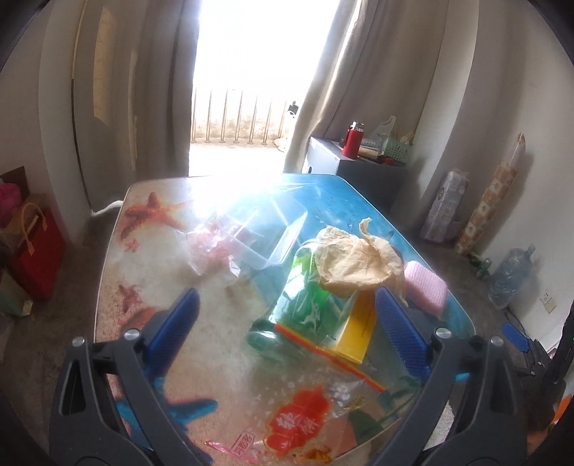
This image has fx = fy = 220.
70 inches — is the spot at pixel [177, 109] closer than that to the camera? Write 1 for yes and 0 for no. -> 1
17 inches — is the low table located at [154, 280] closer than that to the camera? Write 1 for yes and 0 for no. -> 1
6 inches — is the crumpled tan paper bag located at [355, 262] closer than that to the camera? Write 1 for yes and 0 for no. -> 0
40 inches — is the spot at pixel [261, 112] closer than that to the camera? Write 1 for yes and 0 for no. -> 0
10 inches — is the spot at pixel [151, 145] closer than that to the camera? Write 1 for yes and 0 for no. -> 0
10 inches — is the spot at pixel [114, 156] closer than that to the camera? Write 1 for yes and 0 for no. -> 0
